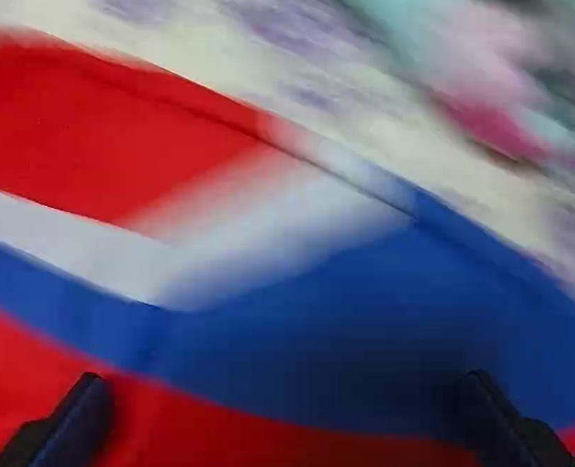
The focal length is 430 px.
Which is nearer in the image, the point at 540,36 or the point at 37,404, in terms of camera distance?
the point at 37,404

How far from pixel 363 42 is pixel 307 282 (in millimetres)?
90

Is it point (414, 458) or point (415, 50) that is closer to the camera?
point (414, 458)

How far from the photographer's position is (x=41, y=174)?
11.4 centimetres

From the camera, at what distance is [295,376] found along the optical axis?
0.096m

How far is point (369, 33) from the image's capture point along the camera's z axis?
14.3 cm

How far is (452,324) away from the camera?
0.102 meters

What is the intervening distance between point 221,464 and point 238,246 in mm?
53

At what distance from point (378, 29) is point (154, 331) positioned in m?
0.123

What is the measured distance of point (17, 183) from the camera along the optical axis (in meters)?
0.112

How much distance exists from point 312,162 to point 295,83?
1.21 inches

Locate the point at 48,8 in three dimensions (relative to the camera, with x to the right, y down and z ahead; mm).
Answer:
(-101, -97, 146)

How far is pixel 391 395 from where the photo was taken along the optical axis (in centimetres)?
9.6

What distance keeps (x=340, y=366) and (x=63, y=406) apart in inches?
2.52

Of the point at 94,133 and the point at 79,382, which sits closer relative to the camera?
the point at 79,382

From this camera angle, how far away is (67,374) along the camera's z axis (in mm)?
93

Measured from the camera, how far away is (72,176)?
114mm

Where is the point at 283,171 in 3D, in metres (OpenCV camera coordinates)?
(-0.001, -0.016, 0.116)

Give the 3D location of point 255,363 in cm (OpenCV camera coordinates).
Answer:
(-0.7, 3.0, 9.7)

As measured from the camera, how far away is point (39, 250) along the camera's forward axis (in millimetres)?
105

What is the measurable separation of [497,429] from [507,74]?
0.110 meters
